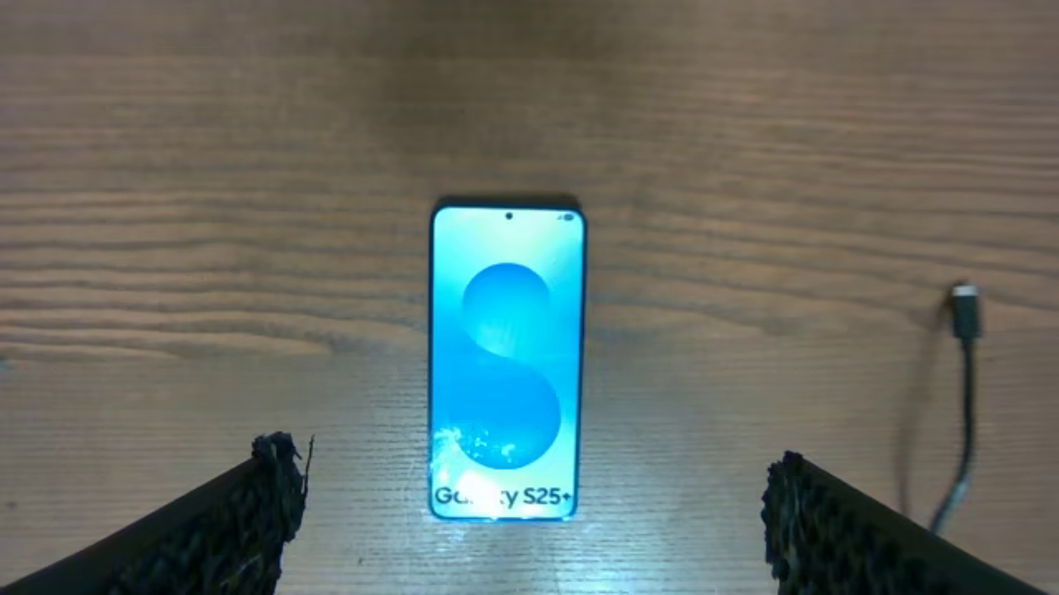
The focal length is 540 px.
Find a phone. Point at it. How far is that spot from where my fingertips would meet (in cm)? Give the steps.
Where the fingertips would meet: pixel (528, 488), depth ≈ 9.5 cm
Phone: pixel (508, 242), depth ≈ 25.6 cm
Forward = object depth − fingertip depth = 25.6 − 9.5 = 16.1 cm
Right of the fingertips ≈ -1.1 cm
Down from the fingertips ≈ -6.0 cm
Straight-line distance = √(forward² + right² + down²) = √(16.1² + (-1.1)² + (-6.0)²) = 17.2 cm
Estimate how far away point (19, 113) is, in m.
0.25
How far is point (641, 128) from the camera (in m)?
0.26
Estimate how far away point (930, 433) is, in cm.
28.8
